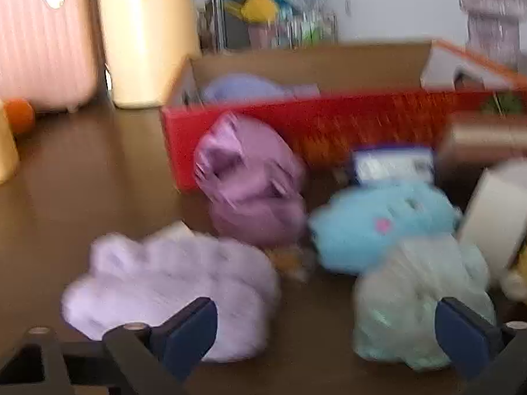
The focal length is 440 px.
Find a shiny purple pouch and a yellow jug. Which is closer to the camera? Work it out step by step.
Shiny purple pouch: at (251, 186), depth ≈ 24.4 cm
Yellow jug: at (146, 5), depth ≈ 49.4 cm
Depths: 24.4 < 49.4
Answer: shiny purple pouch
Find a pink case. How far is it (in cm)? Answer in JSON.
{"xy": [9, 34], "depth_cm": 46.9}
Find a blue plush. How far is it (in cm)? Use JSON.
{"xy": [382, 224], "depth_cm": 23.7}
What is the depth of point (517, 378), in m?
0.070
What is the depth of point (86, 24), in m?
0.517
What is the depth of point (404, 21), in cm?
152.1
